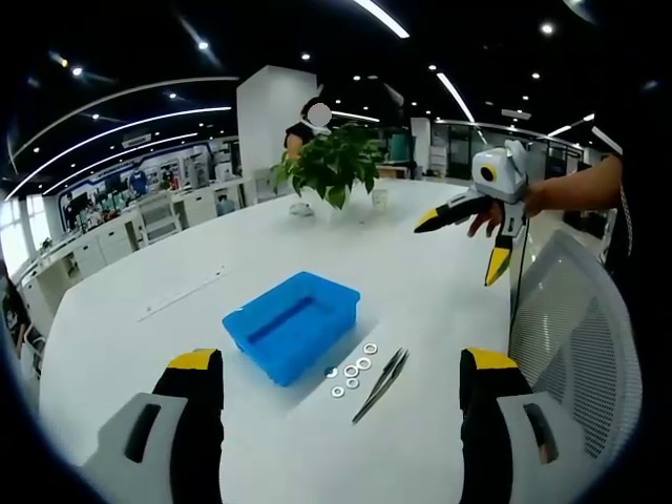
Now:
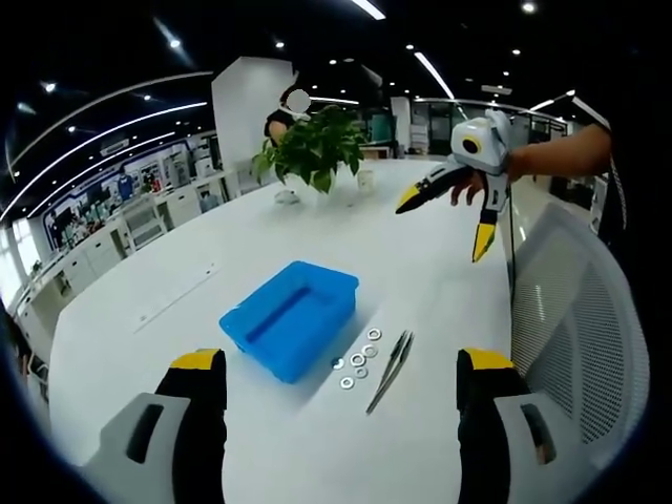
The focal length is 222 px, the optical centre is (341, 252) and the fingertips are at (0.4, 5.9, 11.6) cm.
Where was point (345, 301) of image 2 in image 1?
[346, 314]
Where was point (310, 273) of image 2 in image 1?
[314, 284]
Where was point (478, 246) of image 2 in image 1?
[491, 270]
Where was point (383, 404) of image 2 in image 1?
[371, 415]
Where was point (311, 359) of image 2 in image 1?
[306, 366]
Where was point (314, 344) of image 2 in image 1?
[311, 352]
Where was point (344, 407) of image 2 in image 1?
[333, 415]
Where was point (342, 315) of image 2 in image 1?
[341, 327]
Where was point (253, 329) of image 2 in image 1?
[255, 331]
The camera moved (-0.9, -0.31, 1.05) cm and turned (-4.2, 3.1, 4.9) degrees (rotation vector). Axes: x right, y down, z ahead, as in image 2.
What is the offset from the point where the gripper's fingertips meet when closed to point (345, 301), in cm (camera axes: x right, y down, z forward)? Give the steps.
In image 1: (346, 314)
Lens distortion: small
With the camera's turn undone = (346, 314) rotated by (4.2, -3.1, -4.9) degrees = (339, 297)
Parallax in x = 339 - 345 = -6 px, too small to triangulate
Depth ~ 28.8 cm
Right of the camera ~ 0.7 cm
Down from the camera ~ 6.5 cm
From the fingertips = (right, down, depth) - fingertips = (0.7, 6.5, 28.8) - (0.4, 5.9, 11.6) = (0.3, 0.6, 17.2) cm
Between the fingers? no
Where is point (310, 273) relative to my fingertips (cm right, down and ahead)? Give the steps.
In image 1: (314, 284)
Lens distortion: small
With the camera's turn undone = (314, 284) rotated by (4.2, -3.1, -4.9) degrees = (304, 270)
Parallax in x = 304 - 310 = -6 px, too small to triangulate
Depth ~ 35.2 cm
Right of the camera = (x - centre x) * depth / focal length = (310 - 341) * 35.2 / 222 = -4.9 cm
Down from the camera = (y - centre y) * depth / focal length = (273 - 252) * 35.2 / 222 = 3.3 cm
From the fingertips = (right, down, depth) - fingertips = (-4.9, 3.3, 35.2) - (0.4, 5.9, 11.6) = (-5.3, -2.6, 23.6) cm
Between the fingers? no
